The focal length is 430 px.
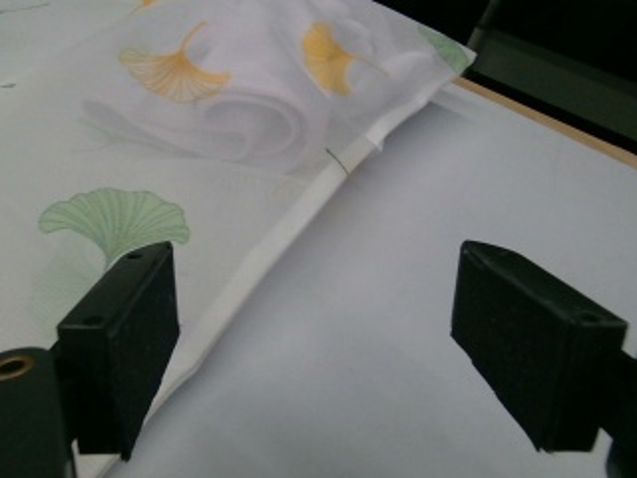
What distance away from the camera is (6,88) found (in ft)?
0.747

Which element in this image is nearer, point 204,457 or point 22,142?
point 204,457

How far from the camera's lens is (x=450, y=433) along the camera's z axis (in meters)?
0.178

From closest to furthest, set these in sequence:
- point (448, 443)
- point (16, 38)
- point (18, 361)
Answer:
point (18, 361) < point (448, 443) < point (16, 38)

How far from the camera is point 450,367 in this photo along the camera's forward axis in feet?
0.655

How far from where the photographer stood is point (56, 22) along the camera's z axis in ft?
0.938

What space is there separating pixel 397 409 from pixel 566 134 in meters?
0.339

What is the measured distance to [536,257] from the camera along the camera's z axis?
269 mm

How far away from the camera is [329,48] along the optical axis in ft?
0.878

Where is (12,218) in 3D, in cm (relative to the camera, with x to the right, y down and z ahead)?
(-13.7, -0.9, 18.1)

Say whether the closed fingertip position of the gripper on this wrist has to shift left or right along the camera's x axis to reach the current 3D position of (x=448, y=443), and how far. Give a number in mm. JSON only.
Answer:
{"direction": "right", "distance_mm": 53}

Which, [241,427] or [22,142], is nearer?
[241,427]

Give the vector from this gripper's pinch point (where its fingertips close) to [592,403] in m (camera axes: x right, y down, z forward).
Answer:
(0.046, 0.020, -0.039)

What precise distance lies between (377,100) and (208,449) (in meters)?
0.218

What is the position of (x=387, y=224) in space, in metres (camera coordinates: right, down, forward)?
(0.039, -0.009, 0.253)

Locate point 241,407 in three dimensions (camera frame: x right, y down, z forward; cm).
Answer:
(-2.9, 6.3, 16.1)

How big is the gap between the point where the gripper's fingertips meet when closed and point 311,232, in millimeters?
121

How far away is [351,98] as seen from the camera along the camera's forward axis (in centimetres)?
26.2

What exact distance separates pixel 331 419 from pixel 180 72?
0.193 meters

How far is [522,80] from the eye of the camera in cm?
145.9

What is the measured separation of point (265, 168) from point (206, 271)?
6.9cm

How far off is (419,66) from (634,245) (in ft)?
0.612

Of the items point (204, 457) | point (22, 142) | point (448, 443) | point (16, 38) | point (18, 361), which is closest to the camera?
point (18, 361)

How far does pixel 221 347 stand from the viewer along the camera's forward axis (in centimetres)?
17.5

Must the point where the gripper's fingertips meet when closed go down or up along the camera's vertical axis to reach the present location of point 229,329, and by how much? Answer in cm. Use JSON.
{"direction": "down", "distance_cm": 3.2}

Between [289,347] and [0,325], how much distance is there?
0.369ft
